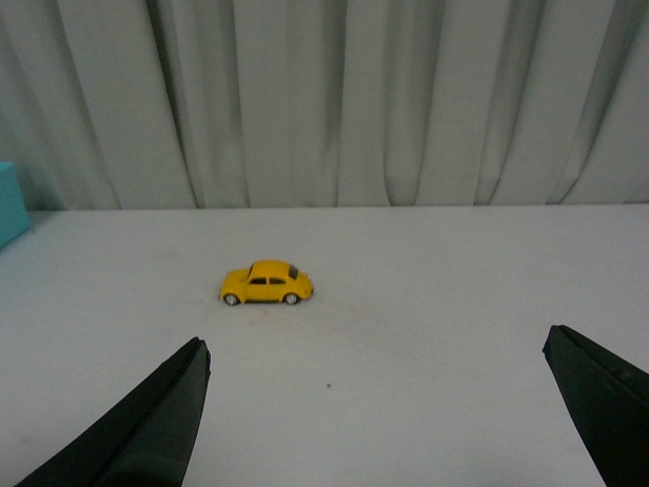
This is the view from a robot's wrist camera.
Under 3 cm from the camera, the spot at (158, 376)?
a. Yes b. No
b
Does the spot at (457, 142) or the spot at (366, 465) sit farther from the camera?
a. the spot at (457, 142) b. the spot at (366, 465)
a
Estimate the real-world distance between the spot at (158, 376) and the spot at (457, 142).
a. 27.7 cm b. 60.6 cm
b
Tell me the distance from the camera to the spot at (566, 30).
a. 80.2 cm b. 23.8 cm c. 35.6 cm d. 53.5 cm
d
I want to know how far the spot at (514, 271) is from the spot at (366, 465).
a. 172.7 cm b. 36.0 cm c. 78.8 cm d. 378.1 cm
b
What depth would a depth sensor at the camera report for the spot at (623, 220)?
a. 69.8 cm b. 132.1 cm
a
At what distance from the camera does the spot at (514, 271) appear?
a. 57.6 cm b. 29.5 cm
a
